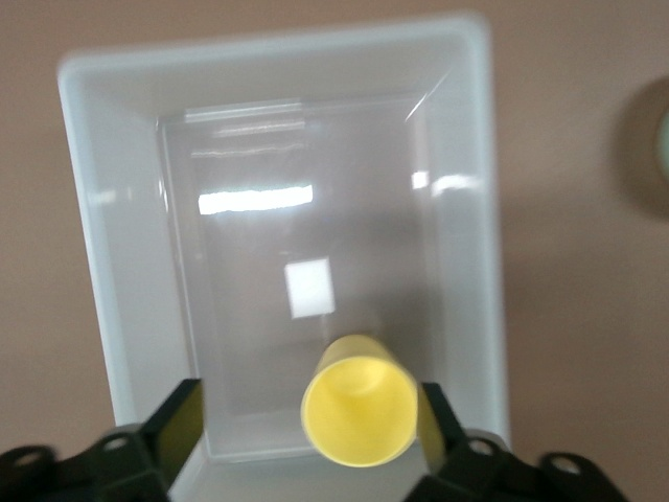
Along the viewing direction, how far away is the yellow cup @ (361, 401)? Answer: approx. 336 mm
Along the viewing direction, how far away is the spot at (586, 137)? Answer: approx. 331 mm
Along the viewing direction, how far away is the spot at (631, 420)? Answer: approx. 355 mm
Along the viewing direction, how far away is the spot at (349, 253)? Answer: approx. 339 mm
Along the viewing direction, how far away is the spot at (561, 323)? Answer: approx. 346 mm
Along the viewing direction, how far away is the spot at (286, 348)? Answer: approx. 347 mm
